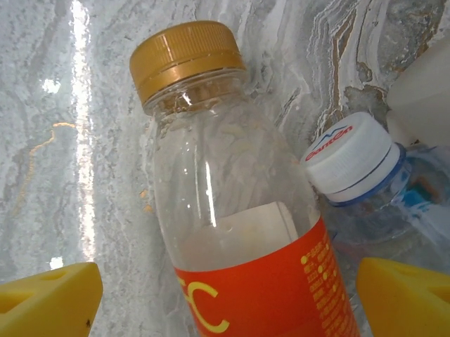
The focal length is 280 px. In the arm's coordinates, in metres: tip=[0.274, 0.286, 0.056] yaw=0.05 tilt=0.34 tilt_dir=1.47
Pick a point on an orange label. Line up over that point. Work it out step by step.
Orange label: pixel (288, 293)
Where the gripper would land: (229, 272)
Gap right in the picture ≈ 0.016 m
Gap up in the picture ≈ 0.000 m
Picture right, in the arm's axes = (cos(yaw), sin(yaw)) = (cos(0.05), sin(0.05)) = (0.999, 0.050)
Picture up, in the arm's axes = (-sin(yaw), cos(yaw)) = (-0.050, 0.999)
Move = gap right · picture right + gap up · picture up = 0.016 · (0.999, 0.050) + 0.000 · (-0.050, 0.999) = (0.016, 0.001) m
Goal = tip + move = (0.274, 0.286) + (0.016, 0.001) = (0.290, 0.287) m
Distance to move = √(0.016² + 0.001²) = 0.016 m
Lined up to begin with (within 0.02 m)? 0.016 < 0.02, so yes
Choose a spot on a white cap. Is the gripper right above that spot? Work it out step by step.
White cap: pixel (355, 154)
Where the gripper would land: (229, 272)
Gap right in the picture ≈ 0.042 m
Gap up in the picture ≈ 0.040 m
Picture right, in the arm's axes = (cos(yaw), sin(yaw)) = (cos(0.05), sin(0.05)) = (0.999, 0.050)
Picture up, in the arm's axes = (-sin(yaw), cos(yaw)) = (-0.050, 0.999)
Move = gap right · picture right + gap up · picture up = 0.042 · (0.999, 0.050) + 0.040 · (-0.050, 0.999) = (0.040, 0.042) m
Goal = tip + move = (0.274, 0.286) + (0.040, 0.042) = (0.314, 0.328) m
Distance to move = √(0.040² + 0.042²) = 0.058 m
Lined up (within 0.02 m)? 0.058 ≥ 0.02, so no
